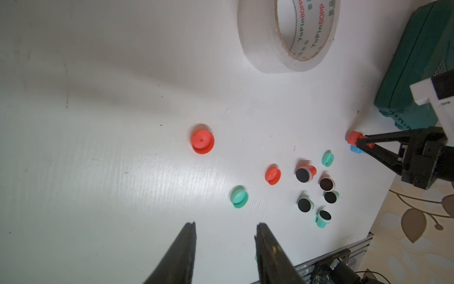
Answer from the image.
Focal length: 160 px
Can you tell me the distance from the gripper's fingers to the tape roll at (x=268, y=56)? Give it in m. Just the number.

0.147

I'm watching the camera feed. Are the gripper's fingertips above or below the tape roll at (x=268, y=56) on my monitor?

below

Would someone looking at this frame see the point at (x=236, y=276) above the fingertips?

no

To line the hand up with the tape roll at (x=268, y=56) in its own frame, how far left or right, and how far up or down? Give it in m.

right 0.041 and up 0.088

